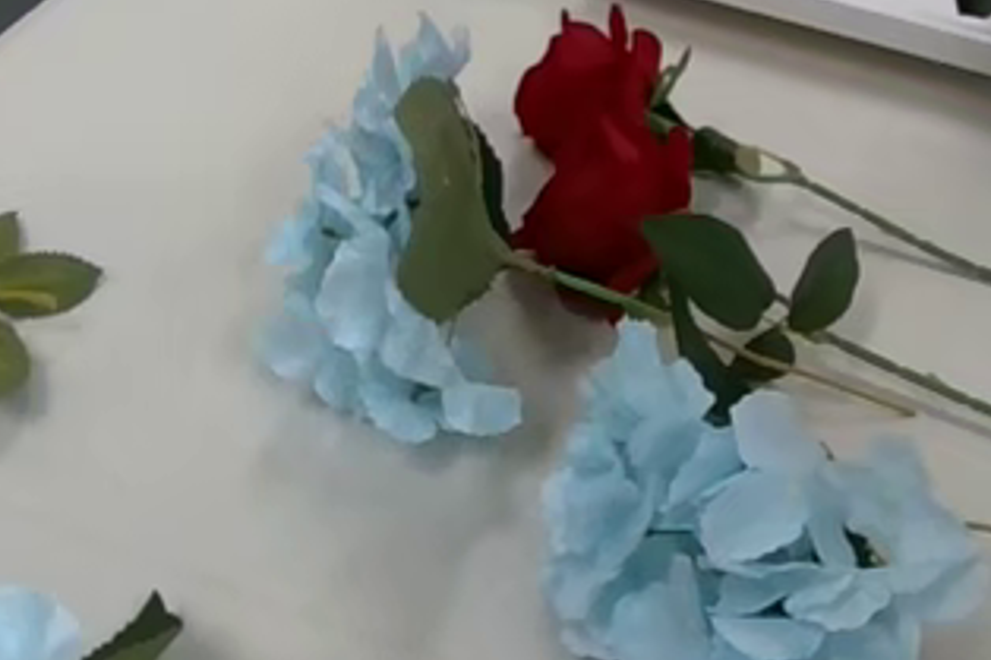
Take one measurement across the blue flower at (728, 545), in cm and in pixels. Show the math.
Real span: about 12.9 cm
Edge pixels: (558, 467), (919, 634)
Apparent span = sqrt((919 - 558)^2 + (634 - 467)^2) = 398 px
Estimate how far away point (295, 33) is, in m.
0.679
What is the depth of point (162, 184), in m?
0.573
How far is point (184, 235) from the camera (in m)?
0.551
